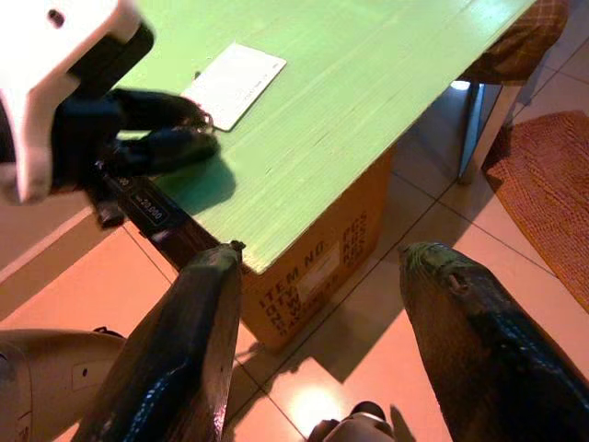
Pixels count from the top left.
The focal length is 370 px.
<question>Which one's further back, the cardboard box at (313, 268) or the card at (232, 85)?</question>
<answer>I think the cardboard box.</answer>
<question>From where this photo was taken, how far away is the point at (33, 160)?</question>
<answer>Close to 14.4 cm.</answer>
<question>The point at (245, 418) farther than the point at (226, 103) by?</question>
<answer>Depth difference is 43.0 cm.</answer>
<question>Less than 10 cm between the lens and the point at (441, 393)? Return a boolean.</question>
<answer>true</answer>
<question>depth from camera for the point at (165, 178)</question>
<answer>It's about 24.3 cm away.</answer>
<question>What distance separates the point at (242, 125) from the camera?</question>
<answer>Depth: 25.8 cm.</answer>
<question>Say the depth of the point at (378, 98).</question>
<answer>Approximately 25.5 cm.</answer>
